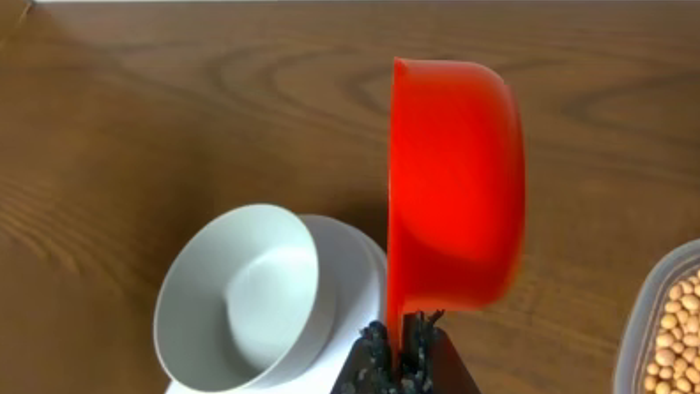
Comparing the point at <315, 315> with the point at <343, 248>, the object at greater depth is the point at <343, 248>.
The distance from the camera to the point at <122, 32> exceeds that to the point at <248, 357> by 39.4 centimetres.
The point at <41, 318> lies at a distance from the point at <343, 248> of about 34.2 centimetres.
Weighing the point at <623, 391> against the point at <563, 384> for camera distance, the nearer is the point at <623, 391>.
In this image, the depth of the point at <41, 318> is roughly 56.1 centimetres.
Measured in 3D, the distance from the point at <563, 384> to the point at <315, 315> is 14.6 centimetres.
